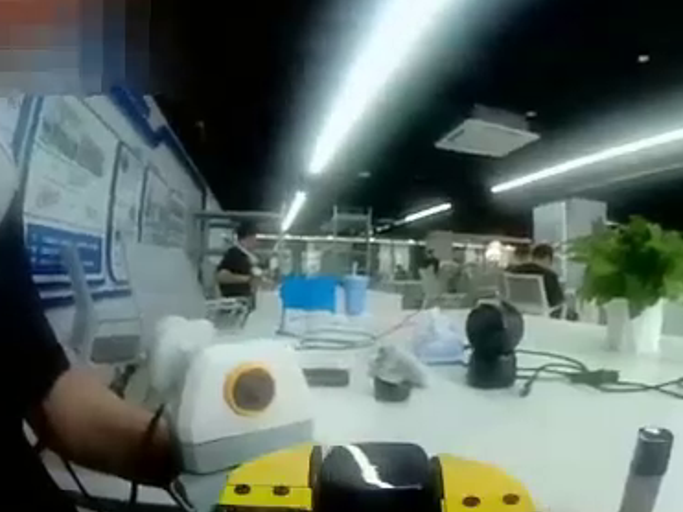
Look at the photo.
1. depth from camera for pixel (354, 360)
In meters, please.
0.746 m
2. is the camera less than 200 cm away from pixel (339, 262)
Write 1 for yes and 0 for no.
0
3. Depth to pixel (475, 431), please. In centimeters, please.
38.8 cm
